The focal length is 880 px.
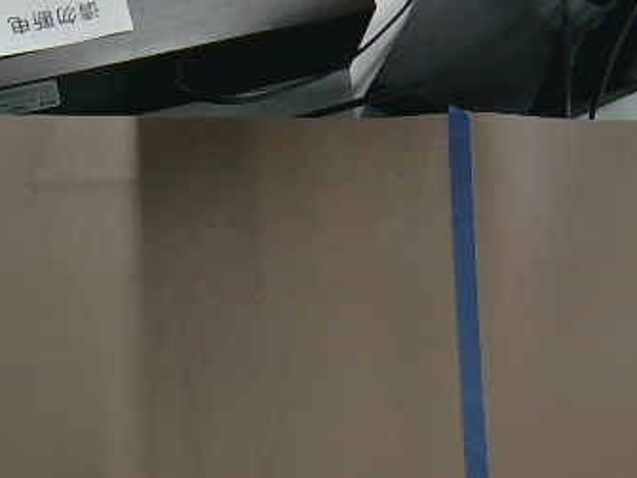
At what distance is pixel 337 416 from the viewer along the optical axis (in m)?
0.38

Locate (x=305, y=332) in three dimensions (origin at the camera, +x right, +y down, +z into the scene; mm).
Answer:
(-6, 41, 388)

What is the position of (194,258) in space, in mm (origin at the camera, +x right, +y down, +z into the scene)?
(-55, 8, 389)

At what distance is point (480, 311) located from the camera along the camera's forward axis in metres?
0.41

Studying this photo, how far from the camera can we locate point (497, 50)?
51.4 centimetres

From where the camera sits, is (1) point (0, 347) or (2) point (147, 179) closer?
(1) point (0, 347)

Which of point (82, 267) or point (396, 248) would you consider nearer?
point (82, 267)

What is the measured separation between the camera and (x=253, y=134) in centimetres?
41.0

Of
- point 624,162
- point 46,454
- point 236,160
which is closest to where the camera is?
point 46,454

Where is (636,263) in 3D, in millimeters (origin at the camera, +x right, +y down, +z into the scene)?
(144, 12, 425)

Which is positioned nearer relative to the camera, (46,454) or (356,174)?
(46,454)

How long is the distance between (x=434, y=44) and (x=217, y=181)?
17.5cm

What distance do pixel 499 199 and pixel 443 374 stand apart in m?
0.09

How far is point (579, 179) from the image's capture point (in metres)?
0.43

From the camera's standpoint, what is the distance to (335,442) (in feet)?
1.24

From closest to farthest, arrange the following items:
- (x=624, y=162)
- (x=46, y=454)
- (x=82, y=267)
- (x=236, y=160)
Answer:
(x=46, y=454) → (x=82, y=267) → (x=236, y=160) → (x=624, y=162)

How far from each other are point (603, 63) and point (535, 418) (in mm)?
231

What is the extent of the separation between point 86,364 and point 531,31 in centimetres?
31.6

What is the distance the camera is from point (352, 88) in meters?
0.53

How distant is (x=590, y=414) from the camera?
0.40 metres

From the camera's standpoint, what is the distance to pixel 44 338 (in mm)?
366

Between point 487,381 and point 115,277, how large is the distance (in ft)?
0.56

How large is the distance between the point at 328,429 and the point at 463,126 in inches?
6.13
